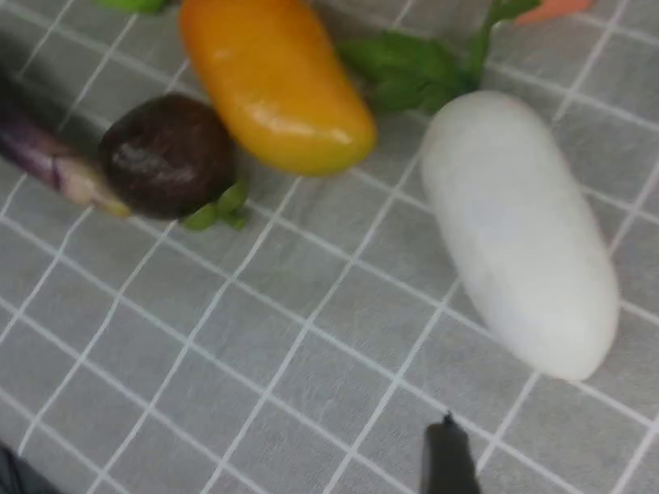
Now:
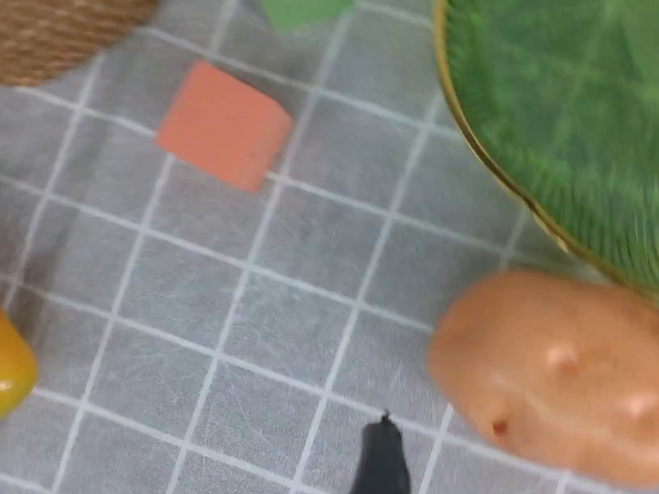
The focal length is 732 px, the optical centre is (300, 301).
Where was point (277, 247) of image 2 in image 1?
[601, 80]
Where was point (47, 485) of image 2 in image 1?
[349, 251]
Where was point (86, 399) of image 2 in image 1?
[398, 188]
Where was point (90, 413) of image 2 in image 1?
[399, 200]
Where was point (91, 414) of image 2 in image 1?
[401, 201]
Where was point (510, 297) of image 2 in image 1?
out of view
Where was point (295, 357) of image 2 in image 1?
[603, 172]
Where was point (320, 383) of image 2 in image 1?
[624, 196]
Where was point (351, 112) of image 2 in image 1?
out of view
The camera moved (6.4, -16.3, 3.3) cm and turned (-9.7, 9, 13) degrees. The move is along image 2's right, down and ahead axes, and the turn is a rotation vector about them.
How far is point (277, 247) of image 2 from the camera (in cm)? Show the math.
Match in image 1: (601, 80)
Lens distortion: small
Corrected for the turn = (601, 80) rotated by (9.7, -9, -13) degrees = (420, -102)
Disparity in y = -102 − 247 = -349 px
Pixels from centre = -102 − 301 = -403 px
Depth = (focal length × move down − pixels from centre × move ahead) / disparity = (732 × (-16.3) − (-403) × 3.3) / (-349) = (-11931.6 − (-1329.9)) / (-349) = -10601.7 / (-349) = 30.4 cm
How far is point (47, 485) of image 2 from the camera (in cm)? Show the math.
Match in image 1: (349, 251)
Lens distortion: small
Corrected for the turn = (349, 251) rotated by (9.7, -9, -13) degrees = (207, 127)
Disparity in y = 127 − 485 = -358 px
Pixels from centre = 127 − 301 = -174 px
Depth = (focal length × move down − pixels from centre × move ahead) / disparity = (732 × (-16.3) − (-174) × 3.3) / (-358) = (-11931.6 − (-574.2)) / (-358) = -11357.4 / (-358) = 31.7 cm
